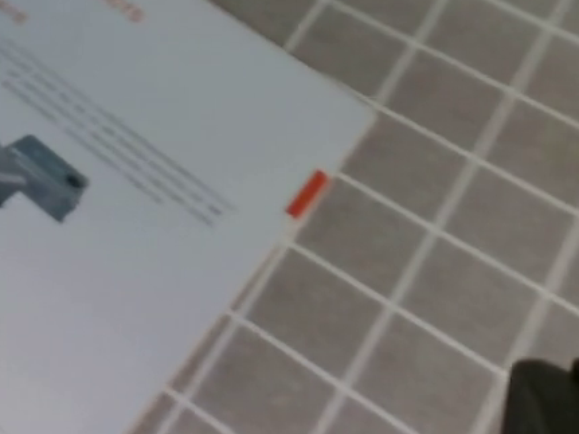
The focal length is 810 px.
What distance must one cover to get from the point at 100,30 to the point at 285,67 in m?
0.090

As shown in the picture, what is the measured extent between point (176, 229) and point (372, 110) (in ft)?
0.348

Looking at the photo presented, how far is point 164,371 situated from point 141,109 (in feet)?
0.398

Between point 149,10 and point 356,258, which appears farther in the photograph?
point 149,10

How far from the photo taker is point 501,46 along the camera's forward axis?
1.289 ft

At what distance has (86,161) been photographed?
1.166 feet

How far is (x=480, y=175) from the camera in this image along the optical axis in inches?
14.34

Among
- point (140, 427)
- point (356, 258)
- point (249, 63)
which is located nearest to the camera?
point (140, 427)

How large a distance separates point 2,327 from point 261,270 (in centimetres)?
10.7

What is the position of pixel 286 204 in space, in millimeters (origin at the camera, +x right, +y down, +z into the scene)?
(-1, -5, 353)

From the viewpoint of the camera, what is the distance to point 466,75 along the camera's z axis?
38.5 centimetres

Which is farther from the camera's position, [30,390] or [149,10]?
[149,10]

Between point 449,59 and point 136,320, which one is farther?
point 449,59

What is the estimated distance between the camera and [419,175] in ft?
1.191

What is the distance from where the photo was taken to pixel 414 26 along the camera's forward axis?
15.57 inches

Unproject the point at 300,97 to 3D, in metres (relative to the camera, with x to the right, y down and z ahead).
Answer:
(0.005, -0.055, 0.375)

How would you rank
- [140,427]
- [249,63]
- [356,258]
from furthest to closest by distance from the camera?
[249,63]
[356,258]
[140,427]

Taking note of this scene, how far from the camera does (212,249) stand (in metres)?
0.343

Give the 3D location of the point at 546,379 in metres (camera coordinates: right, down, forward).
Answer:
(0.033, 0.021, 0.110)

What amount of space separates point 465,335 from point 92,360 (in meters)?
0.149

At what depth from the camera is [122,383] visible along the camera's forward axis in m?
0.318

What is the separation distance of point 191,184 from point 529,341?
0.504 ft

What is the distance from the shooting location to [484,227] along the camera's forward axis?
0.354 meters
